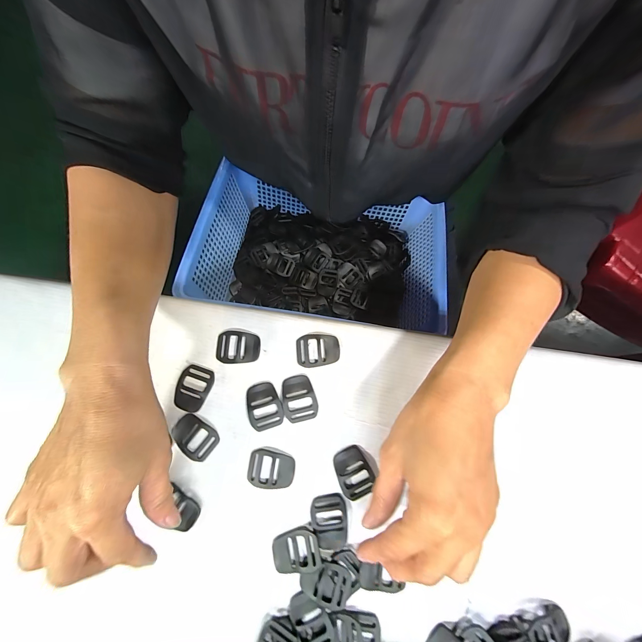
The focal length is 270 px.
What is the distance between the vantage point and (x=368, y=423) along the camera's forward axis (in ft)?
0.78

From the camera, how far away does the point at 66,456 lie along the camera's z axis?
15.4 cm

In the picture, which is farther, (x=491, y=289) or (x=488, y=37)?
(x=491, y=289)

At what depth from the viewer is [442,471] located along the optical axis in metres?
0.15

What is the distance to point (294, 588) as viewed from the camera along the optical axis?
0.717 ft

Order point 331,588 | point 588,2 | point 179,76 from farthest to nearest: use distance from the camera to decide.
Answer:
point 331,588 → point 179,76 → point 588,2

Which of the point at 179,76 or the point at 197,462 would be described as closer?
the point at 179,76

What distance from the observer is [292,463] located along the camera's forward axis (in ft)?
0.76

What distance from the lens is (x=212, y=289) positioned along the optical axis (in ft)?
1.18

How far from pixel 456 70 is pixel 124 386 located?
0.27 meters

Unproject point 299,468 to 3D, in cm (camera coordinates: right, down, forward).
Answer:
(-1.8, 12.4, 23.1)

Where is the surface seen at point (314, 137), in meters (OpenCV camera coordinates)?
(-0.005, -0.139, 0.209)

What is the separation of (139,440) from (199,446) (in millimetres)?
73

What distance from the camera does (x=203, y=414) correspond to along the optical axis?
23.7cm

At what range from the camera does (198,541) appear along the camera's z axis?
8.75 inches

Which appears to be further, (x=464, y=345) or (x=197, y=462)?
(x=197, y=462)

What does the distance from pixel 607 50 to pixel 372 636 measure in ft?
1.31

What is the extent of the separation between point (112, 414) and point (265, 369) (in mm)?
112

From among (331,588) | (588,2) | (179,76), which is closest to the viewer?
(588,2)

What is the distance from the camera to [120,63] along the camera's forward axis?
0.18m

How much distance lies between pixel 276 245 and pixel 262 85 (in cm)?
23.0

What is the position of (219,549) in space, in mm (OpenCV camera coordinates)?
(-83, 186, 223)

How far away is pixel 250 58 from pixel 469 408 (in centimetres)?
24.7
